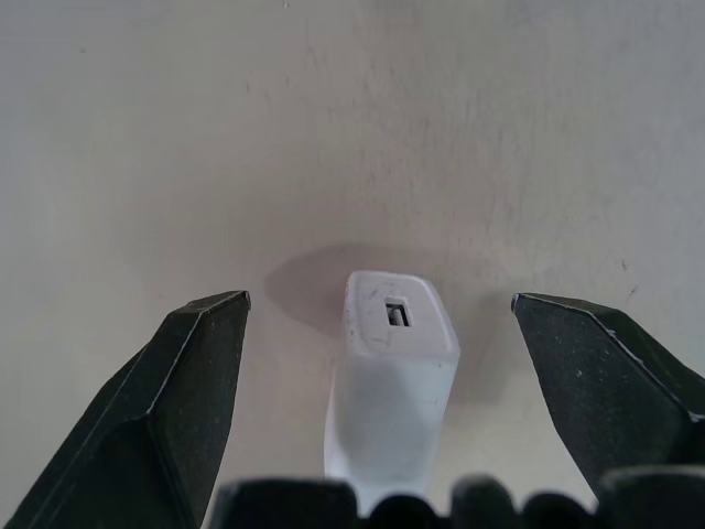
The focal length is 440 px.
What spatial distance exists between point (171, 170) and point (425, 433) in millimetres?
84

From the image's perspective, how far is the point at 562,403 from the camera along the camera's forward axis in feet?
0.277

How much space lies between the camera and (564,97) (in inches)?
3.64

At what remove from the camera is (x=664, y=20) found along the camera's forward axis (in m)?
0.087

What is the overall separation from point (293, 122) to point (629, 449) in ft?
0.294

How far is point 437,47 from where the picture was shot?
3.58 inches

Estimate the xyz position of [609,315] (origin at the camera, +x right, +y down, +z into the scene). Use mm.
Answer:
(46, 9, 75)

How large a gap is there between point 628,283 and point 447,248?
48 millimetres

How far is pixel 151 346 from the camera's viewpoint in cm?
6.8

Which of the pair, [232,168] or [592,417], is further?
[232,168]

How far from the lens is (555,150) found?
9.7cm

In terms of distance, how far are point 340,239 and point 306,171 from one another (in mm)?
19

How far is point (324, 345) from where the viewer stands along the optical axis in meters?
0.122

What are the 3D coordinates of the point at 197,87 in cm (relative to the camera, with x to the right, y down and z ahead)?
(-3.4, -4.0, 9.8)

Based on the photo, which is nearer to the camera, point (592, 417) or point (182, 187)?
point (592, 417)

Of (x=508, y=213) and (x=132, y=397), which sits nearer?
(x=132, y=397)

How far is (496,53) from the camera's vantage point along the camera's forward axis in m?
0.090

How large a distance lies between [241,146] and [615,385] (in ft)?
0.293

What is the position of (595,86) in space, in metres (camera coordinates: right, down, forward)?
(0.053, -0.038, 0.091)

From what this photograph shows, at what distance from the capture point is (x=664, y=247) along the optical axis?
106 millimetres

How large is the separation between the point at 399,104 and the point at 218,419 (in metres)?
0.076
